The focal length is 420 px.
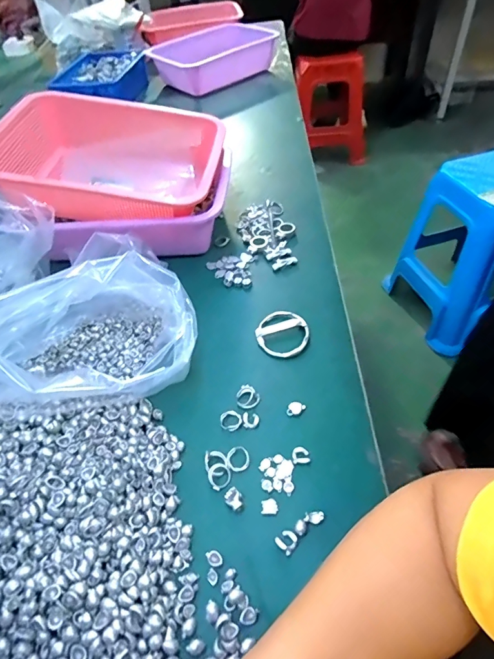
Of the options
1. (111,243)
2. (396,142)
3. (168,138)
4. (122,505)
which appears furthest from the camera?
(396,142)

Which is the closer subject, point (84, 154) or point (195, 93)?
point (84, 154)

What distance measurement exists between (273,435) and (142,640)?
0.618ft

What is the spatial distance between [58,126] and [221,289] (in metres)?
0.366

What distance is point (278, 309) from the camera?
0.515m

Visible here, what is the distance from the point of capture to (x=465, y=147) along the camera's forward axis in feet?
7.926

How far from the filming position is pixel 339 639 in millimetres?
244

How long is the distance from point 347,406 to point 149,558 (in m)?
0.221

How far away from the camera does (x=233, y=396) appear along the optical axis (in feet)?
1.441

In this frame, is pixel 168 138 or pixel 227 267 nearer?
pixel 227 267

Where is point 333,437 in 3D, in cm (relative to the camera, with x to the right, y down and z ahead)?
(8.1, 10.2, 39.1)

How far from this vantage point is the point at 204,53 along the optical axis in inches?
45.57

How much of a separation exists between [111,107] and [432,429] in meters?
0.985

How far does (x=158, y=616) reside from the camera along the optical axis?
0.998 ft

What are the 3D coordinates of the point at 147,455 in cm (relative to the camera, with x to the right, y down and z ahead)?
(-9.4, 11.8, 39.0)

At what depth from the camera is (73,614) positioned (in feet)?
0.975

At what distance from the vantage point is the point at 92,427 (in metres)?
0.395

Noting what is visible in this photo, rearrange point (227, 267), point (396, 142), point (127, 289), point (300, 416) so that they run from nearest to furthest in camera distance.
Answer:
point (300, 416)
point (127, 289)
point (227, 267)
point (396, 142)

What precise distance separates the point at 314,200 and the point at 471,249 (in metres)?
0.673

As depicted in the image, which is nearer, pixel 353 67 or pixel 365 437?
pixel 365 437

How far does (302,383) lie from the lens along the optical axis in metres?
0.435

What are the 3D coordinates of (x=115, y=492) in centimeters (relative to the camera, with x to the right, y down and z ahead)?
(-11.3, 14.0, 35.7)

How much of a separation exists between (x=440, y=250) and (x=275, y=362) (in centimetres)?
139.0
